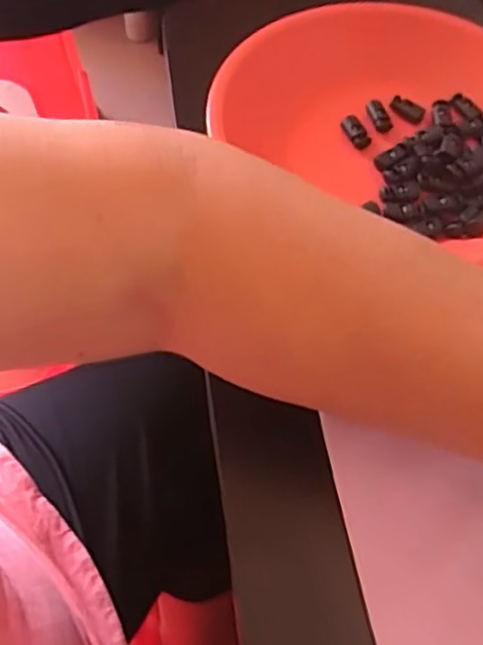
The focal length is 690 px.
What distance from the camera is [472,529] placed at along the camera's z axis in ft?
0.94

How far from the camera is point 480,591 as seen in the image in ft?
0.92

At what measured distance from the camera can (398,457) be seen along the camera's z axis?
29.1cm

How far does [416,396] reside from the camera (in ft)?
0.81

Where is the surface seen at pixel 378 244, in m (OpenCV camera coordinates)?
(0.048, -0.028, 0.248)

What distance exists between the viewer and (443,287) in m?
0.24

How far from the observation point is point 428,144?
38.8 centimetres

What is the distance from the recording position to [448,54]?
419 mm

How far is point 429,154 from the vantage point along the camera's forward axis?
1.258 feet

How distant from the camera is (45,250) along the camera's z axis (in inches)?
8.15

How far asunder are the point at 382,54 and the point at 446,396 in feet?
0.88

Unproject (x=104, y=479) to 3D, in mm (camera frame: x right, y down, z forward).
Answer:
(-99, 110, 488)

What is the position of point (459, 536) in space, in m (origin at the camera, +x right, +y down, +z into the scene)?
(0.086, 0.085, 0.287)

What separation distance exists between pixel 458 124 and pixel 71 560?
14.09 inches

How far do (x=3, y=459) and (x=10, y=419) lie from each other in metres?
0.04
